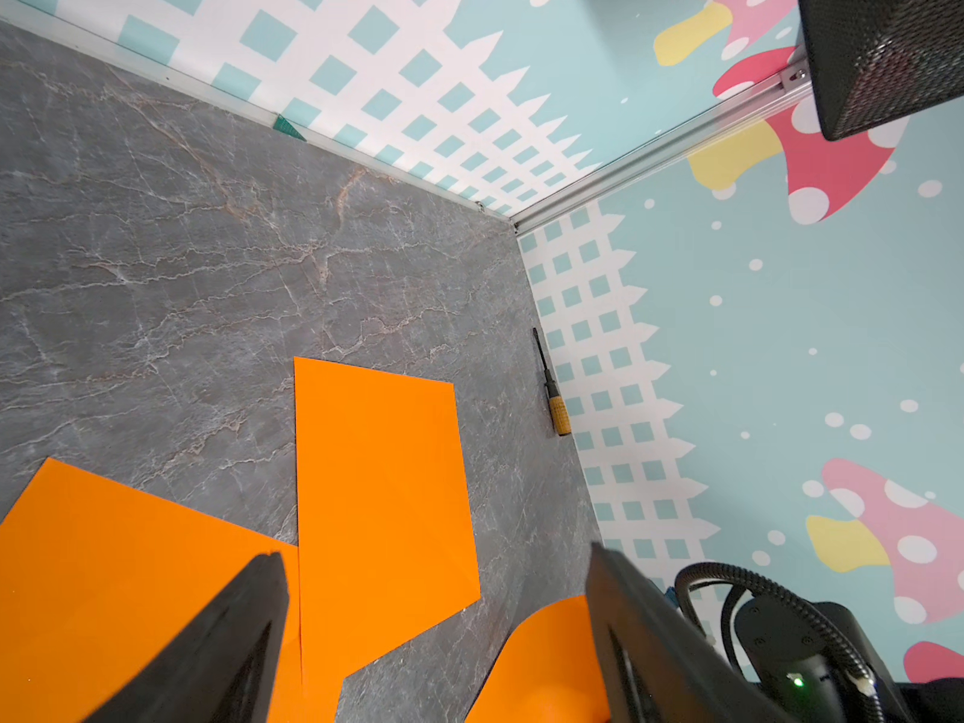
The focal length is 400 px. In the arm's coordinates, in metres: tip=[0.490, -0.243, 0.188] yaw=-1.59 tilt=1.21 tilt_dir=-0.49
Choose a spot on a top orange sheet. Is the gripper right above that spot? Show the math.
Top orange sheet: pixel (382, 493)
Spot straight below the gripper: (153, 590)
Error right in the picture: about 0.143 m
Error up in the picture: about 0.064 m
Picture right, in the arm's axes = (cos(yaw), sin(yaw)) = (cos(-1.59), sin(-1.59)) = (-0.019, -1.000)
Picture up, in the arm's axes = (-sin(yaw), cos(yaw)) = (1.000, -0.019)
Move = error right * picture right + error up * picture up = 0.143 * (-0.019, -1.000) + 0.064 * (1.000, -0.019) = (0.061, -0.144) m
New position = tip + move = (0.490, -0.243) + (0.061, -0.144) = (0.551, -0.387) m
Length of the move = sqrt(0.061^2 + (-0.144)^2) = 0.156 m
Lined up (within 0.02 m)? 0.156 >= 0.02, so no
